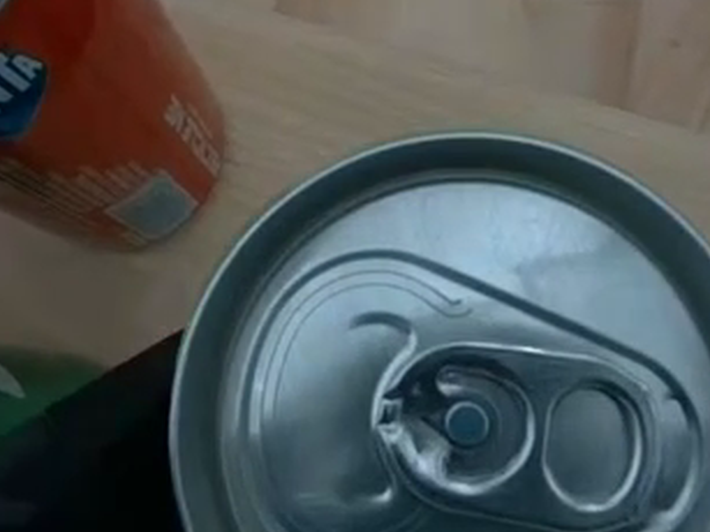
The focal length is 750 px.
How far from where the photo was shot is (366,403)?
0.256 feet

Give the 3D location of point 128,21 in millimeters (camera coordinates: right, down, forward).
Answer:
(-50, -54, 164)

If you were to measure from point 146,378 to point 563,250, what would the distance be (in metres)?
0.048

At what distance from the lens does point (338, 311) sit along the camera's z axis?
0.265 feet

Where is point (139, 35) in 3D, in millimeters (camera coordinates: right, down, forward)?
(-49, -53, 172)

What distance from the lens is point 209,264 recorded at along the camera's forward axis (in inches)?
9.30

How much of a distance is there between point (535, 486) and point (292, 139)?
0.602 feet

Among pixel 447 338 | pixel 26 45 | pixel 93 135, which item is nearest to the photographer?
pixel 447 338

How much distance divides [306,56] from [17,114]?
0.118 meters

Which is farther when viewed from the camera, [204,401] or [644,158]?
[644,158]

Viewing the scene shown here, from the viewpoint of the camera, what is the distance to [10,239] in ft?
0.788

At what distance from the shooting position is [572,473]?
75 mm

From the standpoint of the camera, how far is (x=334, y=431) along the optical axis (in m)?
0.078

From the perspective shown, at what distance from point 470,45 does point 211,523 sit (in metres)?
0.247

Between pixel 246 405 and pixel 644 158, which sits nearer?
pixel 246 405

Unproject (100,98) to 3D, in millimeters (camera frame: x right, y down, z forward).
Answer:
(-55, -37, 164)

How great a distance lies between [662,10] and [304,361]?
0.268 meters

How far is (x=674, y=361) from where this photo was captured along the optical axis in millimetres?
79

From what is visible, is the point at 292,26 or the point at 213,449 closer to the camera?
the point at 213,449

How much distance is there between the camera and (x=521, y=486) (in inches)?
2.92

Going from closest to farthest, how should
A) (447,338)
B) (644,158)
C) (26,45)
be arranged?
(447,338)
(26,45)
(644,158)

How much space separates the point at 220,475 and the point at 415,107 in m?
0.183

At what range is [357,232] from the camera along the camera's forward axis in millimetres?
83
